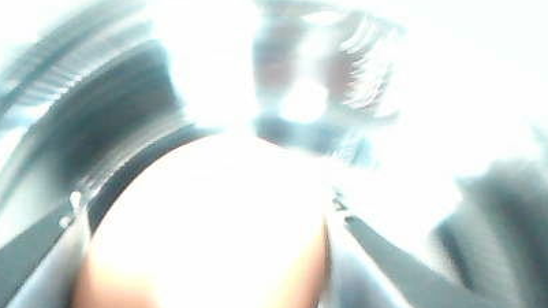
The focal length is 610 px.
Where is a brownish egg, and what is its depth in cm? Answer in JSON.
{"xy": [204, 271], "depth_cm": 10.5}
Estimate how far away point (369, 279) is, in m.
0.108
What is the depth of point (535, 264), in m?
0.220
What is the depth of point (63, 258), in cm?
11.3
